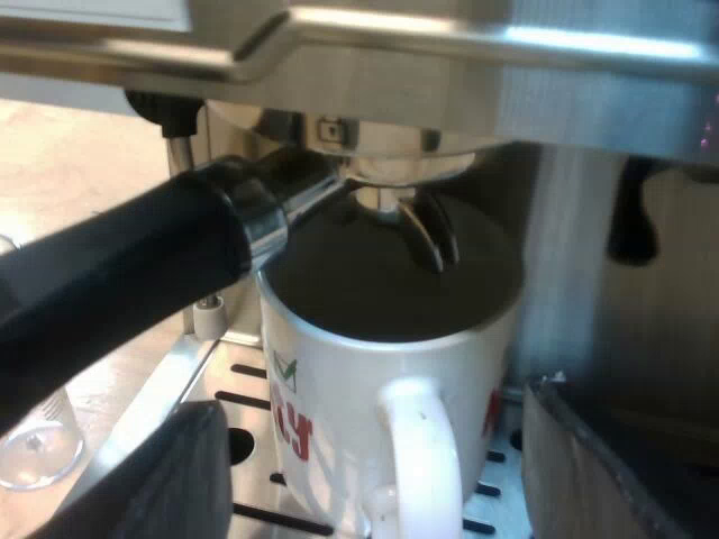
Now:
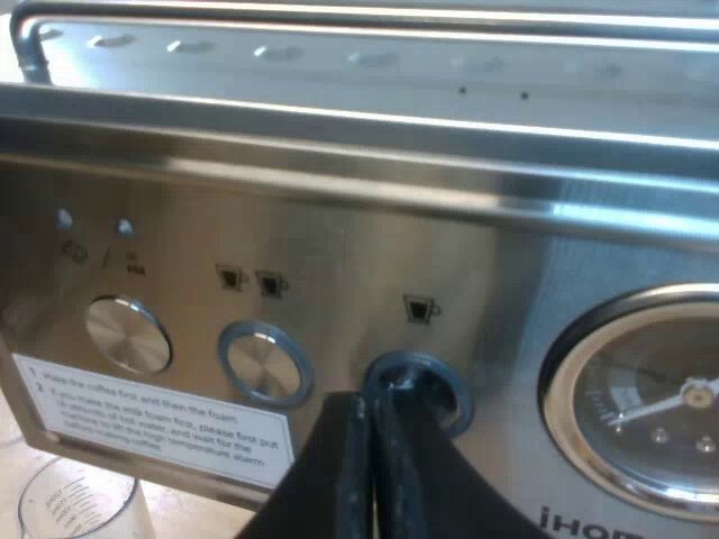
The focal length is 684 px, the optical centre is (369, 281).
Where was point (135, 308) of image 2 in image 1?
out of view
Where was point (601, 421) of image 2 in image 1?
out of view
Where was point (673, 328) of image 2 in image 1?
out of view
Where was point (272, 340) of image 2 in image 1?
out of view
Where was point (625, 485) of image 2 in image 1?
out of view
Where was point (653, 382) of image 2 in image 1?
out of view
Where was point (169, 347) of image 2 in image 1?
out of view
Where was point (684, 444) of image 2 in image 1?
out of view
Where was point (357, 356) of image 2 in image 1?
out of view
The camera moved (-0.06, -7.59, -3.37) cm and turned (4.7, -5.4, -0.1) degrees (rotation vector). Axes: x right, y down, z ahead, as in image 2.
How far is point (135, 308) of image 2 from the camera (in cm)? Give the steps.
Same point in image 1: out of view, so can't triangulate
Depth by eye ≈ 13.3 cm
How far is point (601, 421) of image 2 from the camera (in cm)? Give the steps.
Same point in image 1: out of view, so can't triangulate
Depth by eye ≈ 11.2 cm
